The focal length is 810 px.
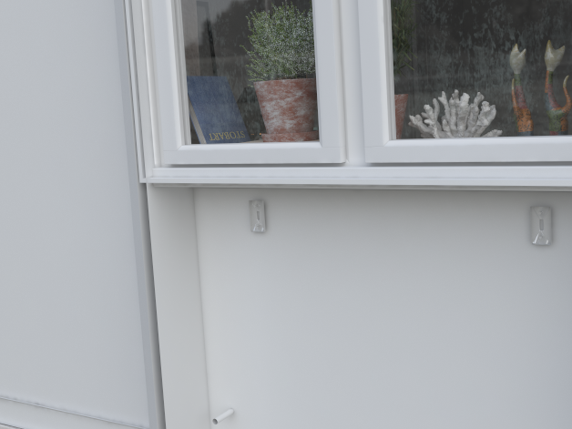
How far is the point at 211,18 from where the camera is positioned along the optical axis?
1783 millimetres

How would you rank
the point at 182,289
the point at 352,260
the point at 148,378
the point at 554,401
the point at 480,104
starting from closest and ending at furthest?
1. the point at 480,104
2. the point at 554,401
3. the point at 352,260
4. the point at 182,289
5. the point at 148,378

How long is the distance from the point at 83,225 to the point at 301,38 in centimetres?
92

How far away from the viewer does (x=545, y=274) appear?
1604 millimetres

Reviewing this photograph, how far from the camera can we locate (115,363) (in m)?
2.27

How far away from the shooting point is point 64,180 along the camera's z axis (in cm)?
226

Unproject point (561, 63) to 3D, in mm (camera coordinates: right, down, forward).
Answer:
(484, -266, 1414)

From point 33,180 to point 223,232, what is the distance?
0.68 meters

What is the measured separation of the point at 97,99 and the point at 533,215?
118cm

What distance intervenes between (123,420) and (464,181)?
1.29 meters

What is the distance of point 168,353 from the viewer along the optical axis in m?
1.97

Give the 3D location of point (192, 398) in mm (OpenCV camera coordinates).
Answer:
(-236, 465, 2052)

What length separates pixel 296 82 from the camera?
1.70m

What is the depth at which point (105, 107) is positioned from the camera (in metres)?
2.14

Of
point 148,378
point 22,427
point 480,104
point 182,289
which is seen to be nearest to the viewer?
point 480,104

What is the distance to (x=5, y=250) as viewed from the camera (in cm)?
244

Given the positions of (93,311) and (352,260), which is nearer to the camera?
(352,260)

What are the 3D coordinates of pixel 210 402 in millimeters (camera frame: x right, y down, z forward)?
(-195, 487, 2108)

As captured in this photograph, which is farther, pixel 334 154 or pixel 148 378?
pixel 148 378

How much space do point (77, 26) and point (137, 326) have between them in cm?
82

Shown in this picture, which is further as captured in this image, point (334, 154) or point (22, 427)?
point (22, 427)

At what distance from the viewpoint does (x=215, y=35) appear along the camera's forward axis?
70.3 inches

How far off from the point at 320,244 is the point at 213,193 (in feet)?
1.04
